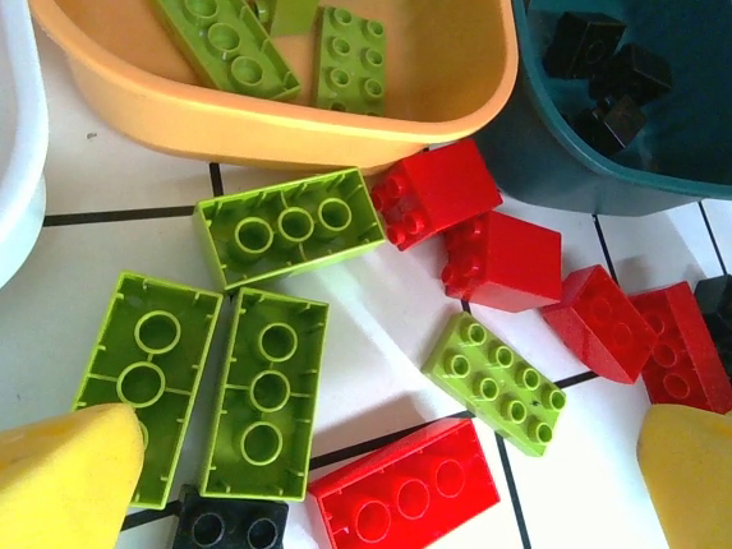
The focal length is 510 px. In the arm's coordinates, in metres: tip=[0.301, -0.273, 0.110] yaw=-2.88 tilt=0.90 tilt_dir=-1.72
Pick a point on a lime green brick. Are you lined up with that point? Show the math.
Lime green brick: pixel (469, 364)
Going straight down, the gripper lands at: (275, 426)
Gap right in the image: about 0.079 m
Gap up in the image: about 0.024 m
Image right, in the arm's axes = (cos(yaw), sin(yaw)) = (cos(-2.88), sin(-2.88)) = (-0.966, -0.259)
Image up, in the arm's axes = (-sin(yaw), cos(yaw)) = (0.259, -0.966)
Move = gap right * image right + gap up * image up = 0.079 * (-0.966, -0.259) + 0.024 * (0.259, -0.966) = (-0.070, -0.044) m
Goal = tip + move = (0.301, -0.273) + (-0.070, -0.044) = (0.231, -0.317) m
Length of the move = sqrt((-0.070)^2 + (-0.044)^2) = 0.083 m
Lined up (within 0.02 m)? 0.083 >= 0.02, so no
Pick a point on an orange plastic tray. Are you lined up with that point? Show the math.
Orange plastic tray: pixel (443, 7)
Going straight down, the gripper lands at: (275, 426)
Gap right in the image: about 0.060 m
Gap up in the image: about 0.181 m
Image right, in the arm's axes = (cos(yaw), sin(yaw)) = (cos(-2.88), sin(-2.88)) = (-0.966, -0.259)
Image up, in the arm's axes = (-sin(yaw), cos(yaw)) = (0.259, -0.966)
Move = gap right * image right + gap up * image up = 0.060 * (-0.966, -0.259) + 0.181 * (0.259, -0.966) = (-0.011, -0.190) m
Goal = tip + move = (0.301, -0.273) + (-0.011, -0.190) = (0.290, -0.463) m
Length of the move = sqrt((-0.011)^2 + (-0.190)^2) = 0.190 m
Lined up (within 0.02 m)? 0.190 >= 0.02, so no
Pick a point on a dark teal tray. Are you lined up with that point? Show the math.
Dark teal tray: pixel (705, 146)
Going straight down, the gripper lands at: (275, 426)
Gap right in the image: about 0.227 m
Gap up in the image: about 0.148 m
Image right, in the arm's axes = (cos(yaw), sin(yaw)) = (cos(-2.88), sin(-2.88)) = (-0.966, -0.259)
Image up, in the arm's axes = (-sin(yaw), cos(yaw)) = (0.259, -0.966)
Move = gap right * image right + gap up * image up = 0.227 * (-0.966, -0.259) + 0.148 * (0.259, -0.966) = (-0.181, -0.202) m
Goal = tip + move = (0.301, -0.273) + (-0.181, -0.202) = (0.120, -0.475) m
Length of the move = sqrt((-0.181)^2 + (-0.202)^2) = 0.271 m
Lined up (within 0.02 m)? 0.271 >= 0.02, so no
